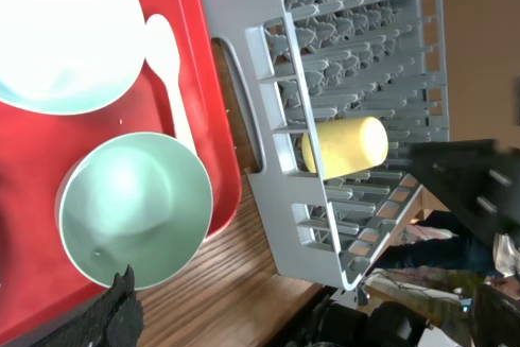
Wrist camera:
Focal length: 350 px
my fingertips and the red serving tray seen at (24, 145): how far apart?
24.0 centimeters
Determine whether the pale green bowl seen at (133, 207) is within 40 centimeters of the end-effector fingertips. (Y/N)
Y
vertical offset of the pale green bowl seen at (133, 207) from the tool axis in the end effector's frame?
7.8 centimeters down
